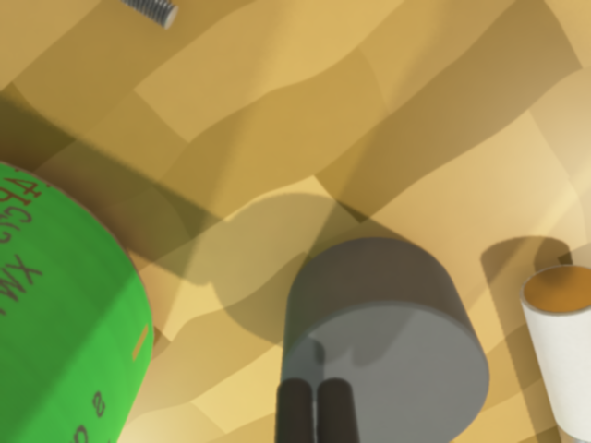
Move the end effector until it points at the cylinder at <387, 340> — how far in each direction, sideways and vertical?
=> 1 cm right, 1 cm up
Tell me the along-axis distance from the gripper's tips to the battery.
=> 1 cm
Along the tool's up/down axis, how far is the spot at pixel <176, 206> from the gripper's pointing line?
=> 2 cm up
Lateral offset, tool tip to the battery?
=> 4 cm right
